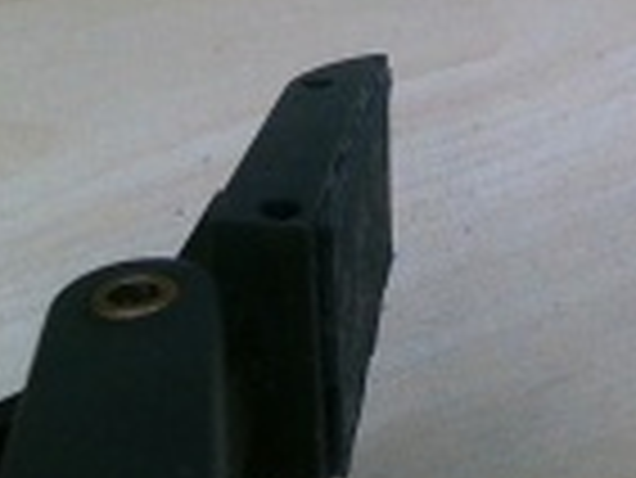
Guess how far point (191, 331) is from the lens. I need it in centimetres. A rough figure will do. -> About 7 cm.
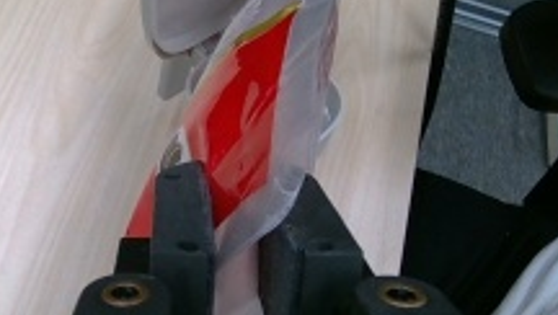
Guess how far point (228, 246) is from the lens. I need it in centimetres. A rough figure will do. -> About 10 cm.
